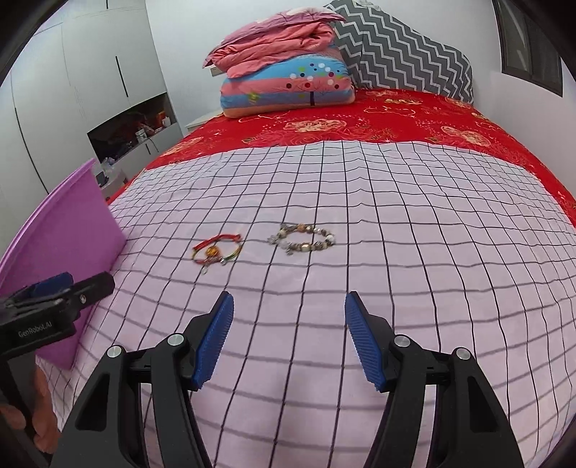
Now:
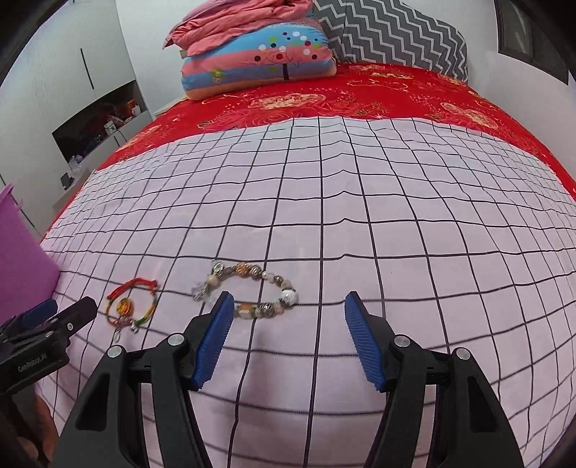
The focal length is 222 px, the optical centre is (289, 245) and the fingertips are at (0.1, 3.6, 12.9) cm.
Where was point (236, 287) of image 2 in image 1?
[297, 238]
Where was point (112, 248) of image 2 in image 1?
[191, 220]
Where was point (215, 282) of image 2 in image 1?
[284, 234]
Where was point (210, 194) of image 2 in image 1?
[271, 188]
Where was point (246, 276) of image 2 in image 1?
[303, 231]
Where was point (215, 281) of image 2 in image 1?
[284, 233]
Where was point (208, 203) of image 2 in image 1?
[271, 193]
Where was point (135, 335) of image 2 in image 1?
[222, 267]
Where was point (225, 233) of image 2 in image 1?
[286, 210]
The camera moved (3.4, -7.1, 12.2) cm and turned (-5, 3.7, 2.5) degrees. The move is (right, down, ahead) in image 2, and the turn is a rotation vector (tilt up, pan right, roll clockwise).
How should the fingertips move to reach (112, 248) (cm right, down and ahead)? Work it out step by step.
Match in image 1: (191, 220)
Lens distortion: too large to triangulate
Estimated depth ≈ 22.0 cm
Right of the camera ≈ -23.1 cm
Down from the camera ≈ 0.4 cm
Offset = (right, down, depth) − fingertips = (-23.1, 0.4, 22.0) − (0.1, 3.6, 12.9) = (-23.2, -3.2, 9.1) cm
Between the fingers? no
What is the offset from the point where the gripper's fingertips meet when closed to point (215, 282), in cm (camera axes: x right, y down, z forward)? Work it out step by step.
Match in image 1: (284, 234)
Lens distortion: small
Without the rotation = (284, 234) rotated by (5, -3.7, -2.5) degrees = (269, 215)
Shift in y = 215 − 282 = -67 px
Pixels from centre = 215 − 245 = -30 px
Depth = (focal length × move down − pixels from centre × move ahead) / shift = (222 × (-7.1) − (-30) × 12.2) / (-67) = (-1576.2 − (-366)) / (-67) = -1210.2 / (-67) = 18.1 cm
Right of the camera ≈ -6.3 cm
Down from the camera ≈ 3.1 cm
Offset = (right, down, depth) − fingertips = (-6.3, 3.1, 18.1) − (0.1, 3.6, 12.9) = (-6.4, -0.5, 5.2) cm
Between the fingers? no
